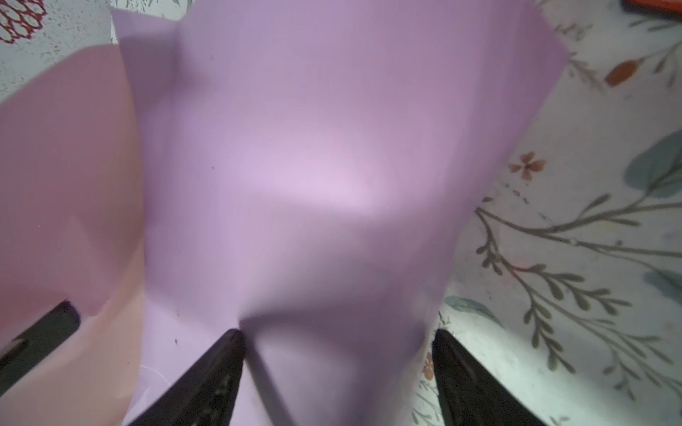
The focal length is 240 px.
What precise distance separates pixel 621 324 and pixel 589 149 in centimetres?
6.0

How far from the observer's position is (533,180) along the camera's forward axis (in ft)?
0.320

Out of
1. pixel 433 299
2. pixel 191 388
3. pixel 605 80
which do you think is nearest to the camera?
pixel 191 388

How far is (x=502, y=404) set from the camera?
0.060 meters

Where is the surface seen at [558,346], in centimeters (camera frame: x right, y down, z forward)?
(8.7, 5.2, 9.5)

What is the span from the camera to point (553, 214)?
94mm

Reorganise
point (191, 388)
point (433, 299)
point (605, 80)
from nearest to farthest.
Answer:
point (191, 388)
point (605, 80)
point (433, 299)

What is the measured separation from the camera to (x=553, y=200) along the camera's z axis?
9.4cm

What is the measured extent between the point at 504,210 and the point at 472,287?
0.036 meters

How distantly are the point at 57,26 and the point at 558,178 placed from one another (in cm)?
78.5

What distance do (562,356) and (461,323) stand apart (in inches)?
1.43

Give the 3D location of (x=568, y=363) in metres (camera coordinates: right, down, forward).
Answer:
(0.090, 0.057, 0.093)

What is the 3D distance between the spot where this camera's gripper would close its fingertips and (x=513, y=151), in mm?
104

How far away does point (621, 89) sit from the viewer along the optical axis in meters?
0.083

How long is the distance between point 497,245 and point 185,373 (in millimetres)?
124

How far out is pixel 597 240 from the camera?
0.287 feet

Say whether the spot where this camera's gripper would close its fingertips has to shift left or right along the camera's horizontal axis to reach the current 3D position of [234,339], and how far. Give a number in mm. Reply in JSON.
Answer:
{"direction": "left", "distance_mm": 37}

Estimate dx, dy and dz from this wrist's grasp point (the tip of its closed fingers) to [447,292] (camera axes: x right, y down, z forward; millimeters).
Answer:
(55, -11, 24)

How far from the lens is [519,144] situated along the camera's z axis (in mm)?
100

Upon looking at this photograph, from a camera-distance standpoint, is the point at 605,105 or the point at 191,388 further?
the point at 605,105

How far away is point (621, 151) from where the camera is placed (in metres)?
0.083

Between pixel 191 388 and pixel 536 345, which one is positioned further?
pixel 536 345

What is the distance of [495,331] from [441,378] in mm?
39

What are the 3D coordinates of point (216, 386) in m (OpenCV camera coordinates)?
(-0.038, 0.052, 0.074)

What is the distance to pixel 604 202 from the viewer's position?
3.39 inches

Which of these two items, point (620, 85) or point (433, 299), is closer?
point (620, 85)

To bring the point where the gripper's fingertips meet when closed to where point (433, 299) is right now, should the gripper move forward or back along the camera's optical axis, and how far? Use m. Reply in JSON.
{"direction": "forward", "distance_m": 0.027}
